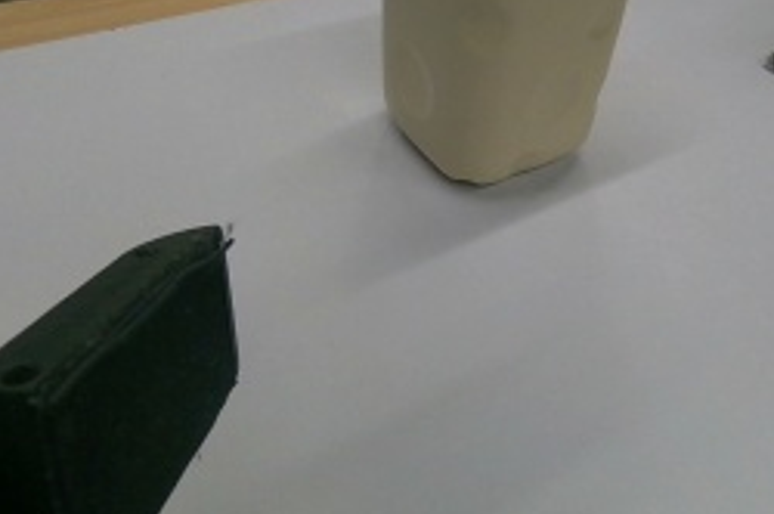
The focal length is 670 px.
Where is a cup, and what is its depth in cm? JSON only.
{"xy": [506, 17], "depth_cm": 23.7}
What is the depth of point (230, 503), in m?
0.194
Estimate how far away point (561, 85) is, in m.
0.276
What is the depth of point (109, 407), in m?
0.063
